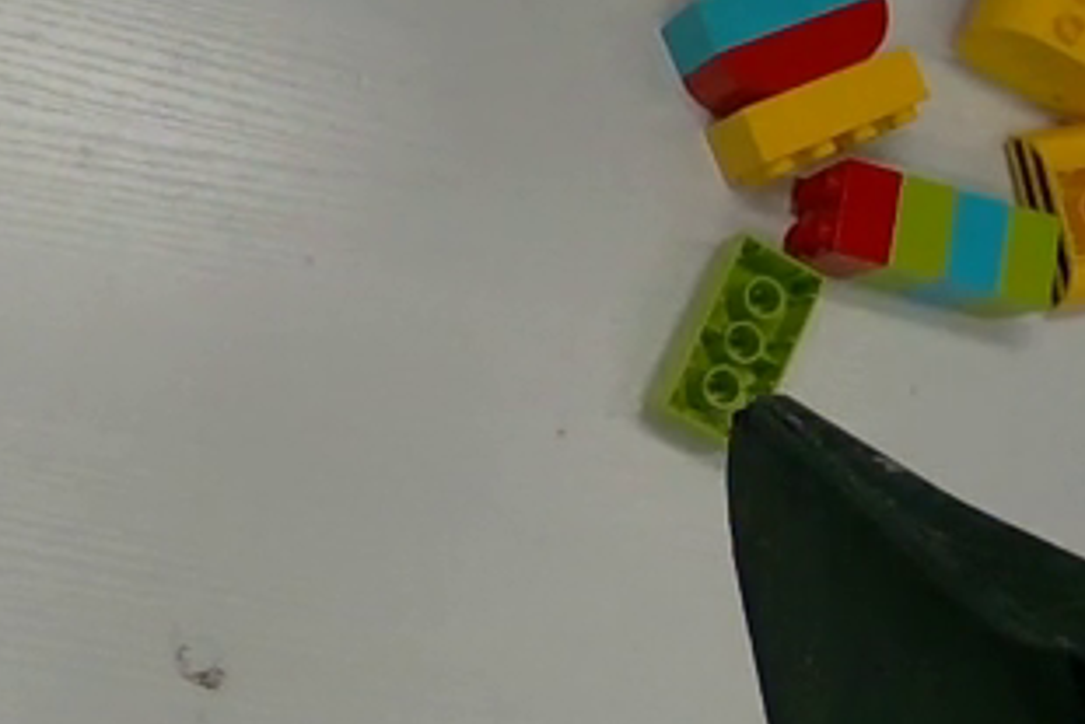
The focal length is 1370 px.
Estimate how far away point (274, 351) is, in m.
0.42
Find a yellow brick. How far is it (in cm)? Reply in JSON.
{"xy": [799, 127], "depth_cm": 42.9}
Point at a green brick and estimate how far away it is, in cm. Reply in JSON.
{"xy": [736, 337], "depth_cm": 43.5}
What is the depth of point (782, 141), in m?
0.43
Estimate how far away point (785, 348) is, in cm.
43.1
